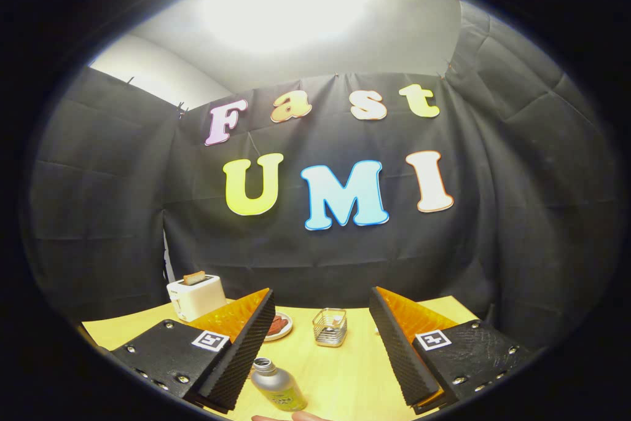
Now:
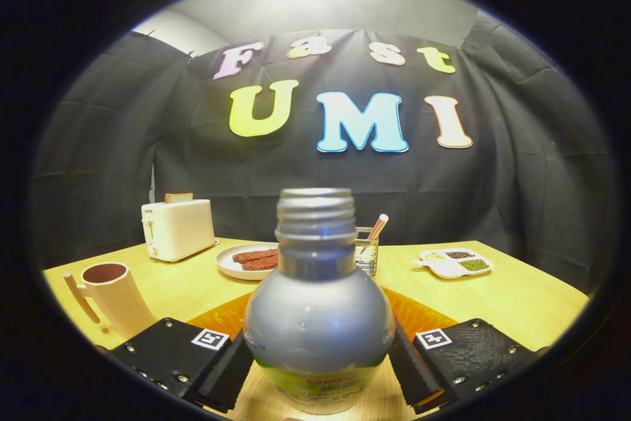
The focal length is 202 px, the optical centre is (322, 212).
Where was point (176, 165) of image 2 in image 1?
[184, 234]
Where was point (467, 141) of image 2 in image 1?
[447, 201]
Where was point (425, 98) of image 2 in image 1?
[406, 157]
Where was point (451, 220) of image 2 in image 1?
[431, 279]
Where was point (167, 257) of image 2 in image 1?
hidden
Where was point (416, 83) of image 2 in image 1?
[398, 139]
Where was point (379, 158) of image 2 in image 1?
[361, 231]
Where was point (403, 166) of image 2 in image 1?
[384, 236]
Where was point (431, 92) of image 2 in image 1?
[412, 147]
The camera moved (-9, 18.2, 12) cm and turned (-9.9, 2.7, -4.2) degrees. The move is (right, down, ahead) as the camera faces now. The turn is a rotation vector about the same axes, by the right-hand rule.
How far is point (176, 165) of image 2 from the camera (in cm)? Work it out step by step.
In image 1: (184, 234)
Lens distortion: too large to triangulate
Depth by eye ≈ 77.2 cm
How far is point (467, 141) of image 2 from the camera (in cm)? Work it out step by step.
In image 1: (447, 201)
Lens distortion: too large to triangulate
Depth by eye ≈ 61.8 cm
